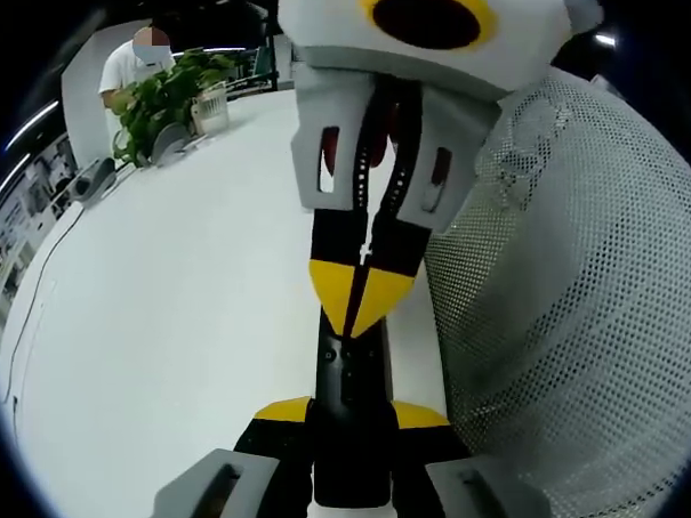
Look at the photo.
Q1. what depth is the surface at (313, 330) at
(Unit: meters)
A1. It's roughly 0.153 meters from the lens.

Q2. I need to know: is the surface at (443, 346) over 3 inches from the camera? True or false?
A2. true

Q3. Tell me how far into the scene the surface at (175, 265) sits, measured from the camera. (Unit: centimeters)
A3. It's about 19.3 centimeters away.

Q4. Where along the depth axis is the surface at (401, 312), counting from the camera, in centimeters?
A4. 16.2 centimeters from the camera.

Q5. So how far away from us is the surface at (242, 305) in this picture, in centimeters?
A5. I'd estimate 16.5 centimeters.

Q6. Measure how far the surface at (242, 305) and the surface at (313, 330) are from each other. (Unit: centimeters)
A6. They're about 5.8 centimeters apart.

